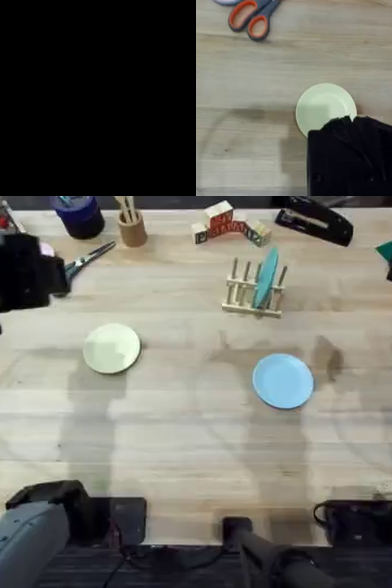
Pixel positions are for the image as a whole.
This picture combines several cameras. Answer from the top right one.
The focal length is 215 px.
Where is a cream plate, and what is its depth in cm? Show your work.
Position in the image: (326, 108)
Endpoints: (295, 117), (351, 95)
Apparent size = √((351 − 295)² + (117 − 95)²) = 60 px
True size ≈ 11.4 cm
Distance = focal length × true size / apparent size = 215 × 11.4 / 60 = 40.9 cm
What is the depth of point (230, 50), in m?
0.40
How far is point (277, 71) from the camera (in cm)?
40.6
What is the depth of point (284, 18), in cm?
41.9
